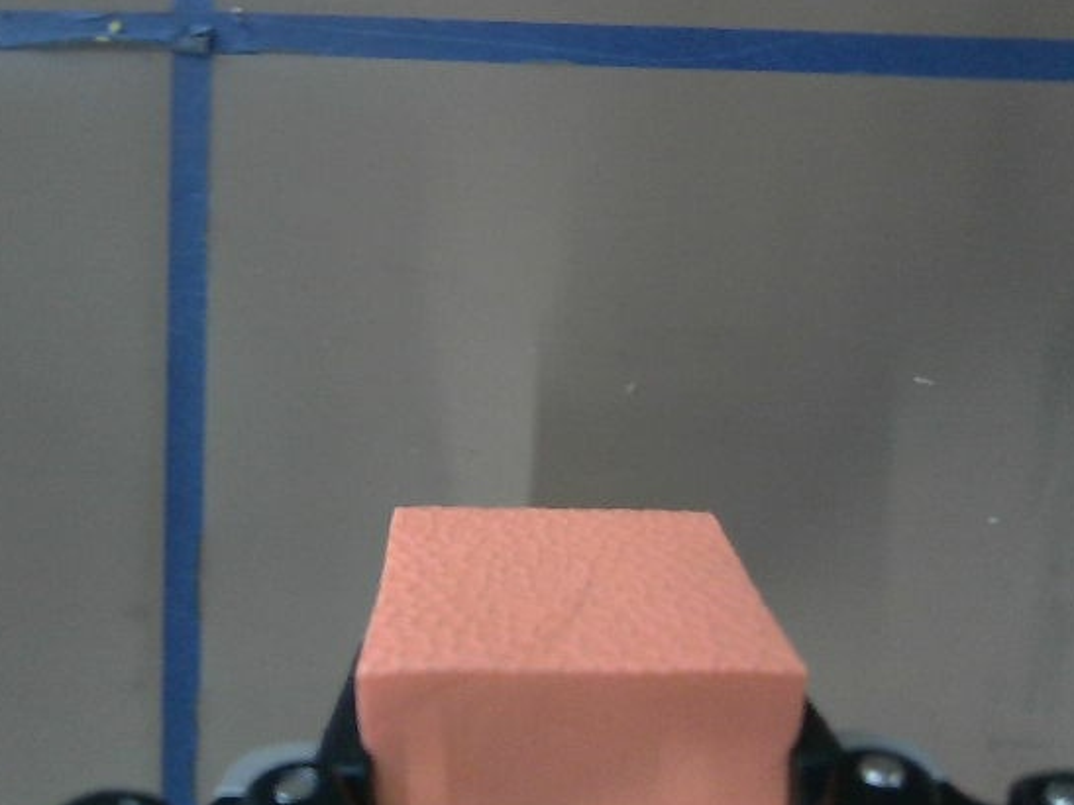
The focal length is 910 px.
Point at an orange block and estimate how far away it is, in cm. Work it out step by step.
Pixel: (574, 668)
Edge pixels: (358, 666), (802, 666)
Size in pixels = 802 - 358 = 444 px
Actual size ≈ 5.8 cm
Distance from the camera = focal length · actual size / size in pixels = 910 · 5.8 / 444 = 11.9 cm
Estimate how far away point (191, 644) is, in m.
0.231
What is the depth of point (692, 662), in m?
0.121
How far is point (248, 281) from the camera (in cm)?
22.5
